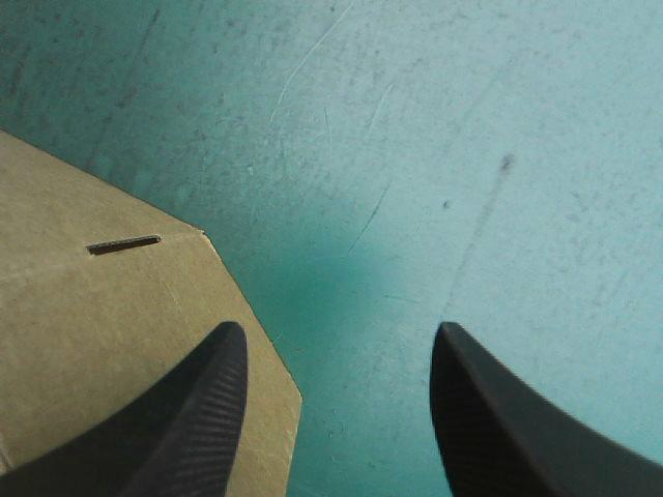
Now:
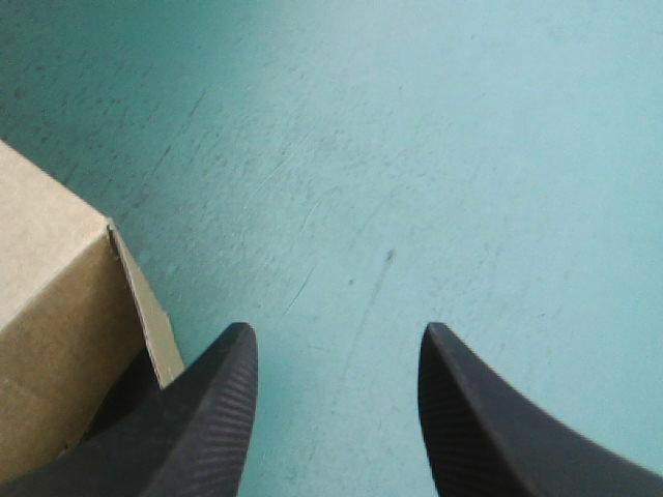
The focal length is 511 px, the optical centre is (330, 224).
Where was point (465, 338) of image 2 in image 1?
[621, 282]
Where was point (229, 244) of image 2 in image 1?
[261, 158]
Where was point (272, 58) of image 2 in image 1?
out of view
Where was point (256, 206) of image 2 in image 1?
[297, 96]
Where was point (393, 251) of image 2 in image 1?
[511, 155]
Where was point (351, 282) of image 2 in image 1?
[446, 206]
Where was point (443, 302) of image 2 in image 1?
[589, 231]
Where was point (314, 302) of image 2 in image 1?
[391, 238]
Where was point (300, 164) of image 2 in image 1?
[363, 22]
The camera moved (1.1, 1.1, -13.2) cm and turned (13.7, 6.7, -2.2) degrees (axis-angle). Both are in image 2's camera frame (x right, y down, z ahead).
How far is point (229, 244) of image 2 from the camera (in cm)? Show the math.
Match in image 1: (261, 158)
Lens distortion: small
Without the rotation = (261, 158) rotated by (-13.7, -6.7, 2.2) degrees = (199, 277)
Shift in y = 277 − 244 = 33 px
Pixels from centre = 277 − 224 = 53 px
Depth = (focal length × move down − pixels from centre × move ahead) ÷ shift = (511 × 1.1 − 53 × (-13.2)) ÷ 33 = (562.1 − (-699.6)) ÷ 33 = 1261.7 ÷ 33 = 38.2 cm
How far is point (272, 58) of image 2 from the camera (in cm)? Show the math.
Match in image 1: out of view, so can't triangulate
Estimated depth ≈ 43.0 cm
